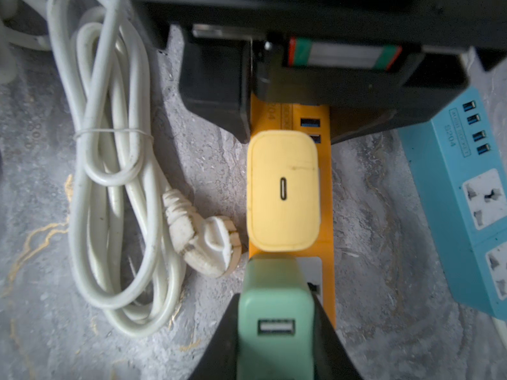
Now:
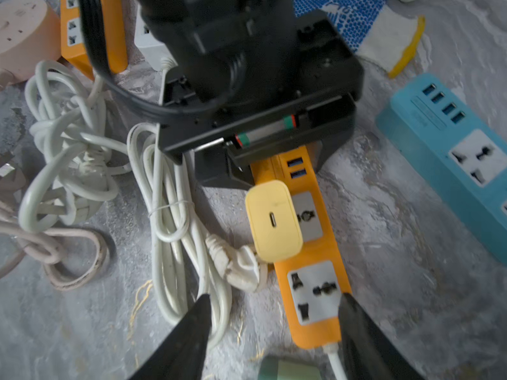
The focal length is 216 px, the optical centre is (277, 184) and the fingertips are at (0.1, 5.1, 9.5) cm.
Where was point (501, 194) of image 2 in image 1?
[489, 242]
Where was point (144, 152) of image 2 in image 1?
[81, 31]
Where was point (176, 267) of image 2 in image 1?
[111, 221]
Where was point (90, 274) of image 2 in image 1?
out of view
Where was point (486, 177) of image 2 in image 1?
[484, 222]
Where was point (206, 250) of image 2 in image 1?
[162, 210]
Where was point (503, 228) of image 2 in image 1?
[479, 274]
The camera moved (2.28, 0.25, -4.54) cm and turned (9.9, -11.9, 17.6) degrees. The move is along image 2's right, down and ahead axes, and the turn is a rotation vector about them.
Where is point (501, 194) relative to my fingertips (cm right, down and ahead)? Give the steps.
Match in image 1: (489, 242)
Lens distortion: small
With the camera's turn undone = (489, 242) rotated by (-9.9, 11.9, -17.6) degrees = (634, 207)
Parallax in x = 634 - 501 = 133 px
Pixels from centre = 634 - 277 = 357 px
Depth = (focal length · move right - pixels from centre · move ahead) / parallax = (216 · 2.28 - 357 · (-4.54)) / 133 = (492.48 - (-1620.78)) / 133 = 2113.26 / 133 = 15.9 cm
Right of the camera = (x - centre x) · depth / focal length = (501 - 277) · 15.9 / 216 = 16.5 cm
Down from the camera = (y - centre y) · depth / focal length = (194 - 184) · 15.9 / 216 = 0.7 cm
From the fingertips = (right, down, depth) - fingertips = (16.5, 0.7, 15.9) - (0.1, 5.1, 9.5) = (16.4, -4.4, 6.4) cm
Between the fingers? no
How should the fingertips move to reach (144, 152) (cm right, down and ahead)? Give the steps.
Match in image 1: (81, 31)
Lens distortion: small, but non-square pixels can throw off triangulation
Estimated depth ≈ 19.3 cm
Right of the camera ≈ -11.8 cm
Down from the camera ≈ -2.7 cm
From the fingertips = (right, down, depth) - fingertips = (-11.8, -2.7, 19.3) - (0.1, 5.1, 9.5) = (-11.9, -7.8, 9.8) cm
Between the fingers? no
